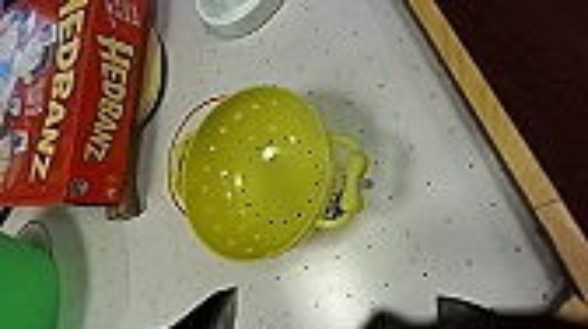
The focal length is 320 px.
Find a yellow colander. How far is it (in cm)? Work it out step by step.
Position in the image: (253, 166)
Edge pixels: (231, 96), (301, 237)
Apparent span = sqrt((301 - 231)^2 + (237 - 96)^2) = 157 px
True span ≈ 11.8 cm
Distance = focal length * true span / apparent span = 320 * 11.8 / 157 = 24.1 cm
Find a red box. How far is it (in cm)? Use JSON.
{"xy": [71, 40], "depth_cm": 33.1}
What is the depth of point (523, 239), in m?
0.173
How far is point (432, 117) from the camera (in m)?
0.209
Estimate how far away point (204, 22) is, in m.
0.348
